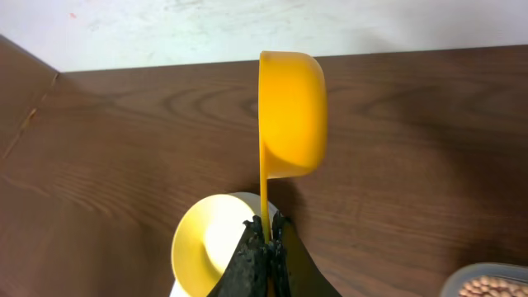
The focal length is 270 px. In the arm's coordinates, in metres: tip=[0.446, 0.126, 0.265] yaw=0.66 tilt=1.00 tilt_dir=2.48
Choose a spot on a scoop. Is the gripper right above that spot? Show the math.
Scoop: pixel (292, 90)
Where the gripper would land: (344, 283)
Error right in the picture ≈ 0.018 m (measured parallel to the ground, though from here the point appears left of the landing spot)
Error up in the picture ≈ 0.052 m
Picture right, in the arm's axes = (cos(yaw), sin(yaw)) = (cos(0.66), sin(0.66)) = (0.790, 0.613)
Picture up, in the arm's axes = (-sin(yaw), cos(yaw)) = (-0.613, 0.790)
Move = error right × picture right + error up × picture up = 0.018 × (0.790, 0.613) + 0.052 × (-0.613, 0.790) = (-0.018, 0.052) m
Goal = tip + move = (0.446, 0.126) + (-0.018, 0.052) = (0.428, 0.178) m
Length of the move = √((-0.018)² + 0.052²) = 0.055 m
Lined up (within 0.02 m)? 0.055 ≥ 0.02, so no
